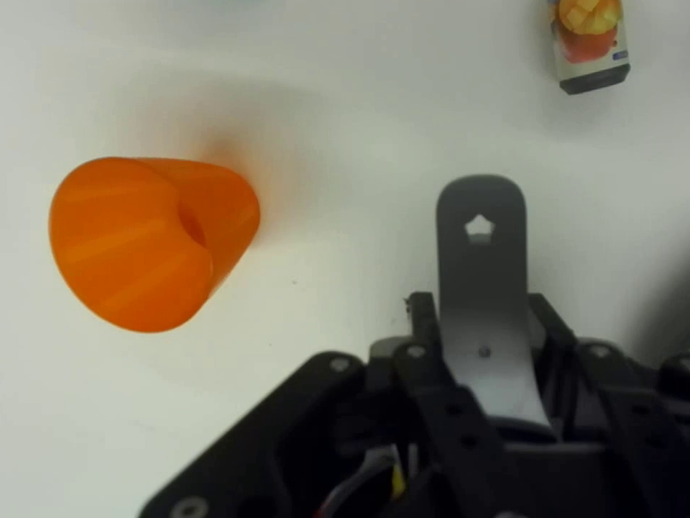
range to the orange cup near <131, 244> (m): 0.279
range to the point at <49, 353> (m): 0.374
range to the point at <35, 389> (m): 0.389
